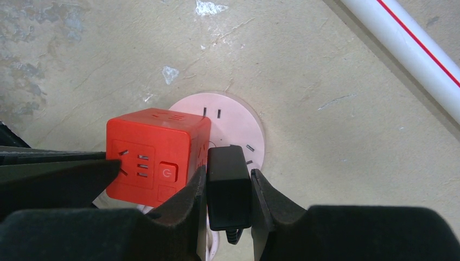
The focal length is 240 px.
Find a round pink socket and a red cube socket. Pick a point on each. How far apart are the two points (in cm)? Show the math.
Round pink socket: at (237, 130), depth ≈ 21.0 cm
Red cube socket: at (157, 138), depth ≈ 15.0 cm
Offset in the image plane ≈ 5.2 cm
Depth offset = 21.0 - 15.0 = 6.0 cm
Straight-line distance = √(offset in the image plane² + depth offset²) = √(5.2² + 6.0²) = 7.9 cm
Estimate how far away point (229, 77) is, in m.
0.224
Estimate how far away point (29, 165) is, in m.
0.113
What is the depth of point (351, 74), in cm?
21.0
